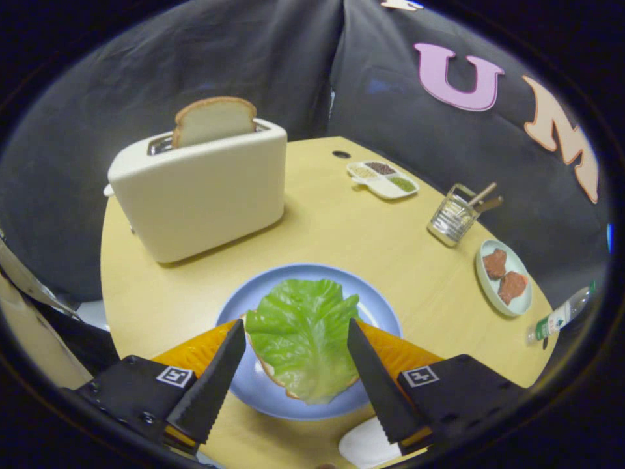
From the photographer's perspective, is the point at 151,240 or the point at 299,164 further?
the point at 299,164

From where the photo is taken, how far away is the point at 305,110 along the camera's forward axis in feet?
2.276

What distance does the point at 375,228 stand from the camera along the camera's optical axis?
0.371 meters

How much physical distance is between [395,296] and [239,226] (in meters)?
0.247

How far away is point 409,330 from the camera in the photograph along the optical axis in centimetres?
23.7

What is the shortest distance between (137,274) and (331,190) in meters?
0.402

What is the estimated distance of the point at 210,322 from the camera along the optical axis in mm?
215

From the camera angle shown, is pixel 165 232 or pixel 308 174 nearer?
pixel 165 232

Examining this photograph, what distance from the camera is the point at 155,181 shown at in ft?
0.522

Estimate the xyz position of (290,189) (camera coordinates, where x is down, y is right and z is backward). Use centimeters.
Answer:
(-10.4, -4.5, -42.3)

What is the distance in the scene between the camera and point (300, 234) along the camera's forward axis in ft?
1.110

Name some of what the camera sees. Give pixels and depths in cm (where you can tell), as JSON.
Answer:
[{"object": "plate", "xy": [383, 312], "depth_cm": 22.7}, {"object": "leafy greens", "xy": [302, 335]}, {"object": "bread", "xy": [271, 372]}]

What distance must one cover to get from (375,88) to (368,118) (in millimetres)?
147

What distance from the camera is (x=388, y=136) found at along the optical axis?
644mm

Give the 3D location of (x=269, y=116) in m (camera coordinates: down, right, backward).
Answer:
(-0.488, -0.148, -0.650)

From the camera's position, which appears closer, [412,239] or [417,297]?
[417,297]

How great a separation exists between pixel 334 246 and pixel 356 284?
3.84 inches

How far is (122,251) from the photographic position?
25.4 centimetres
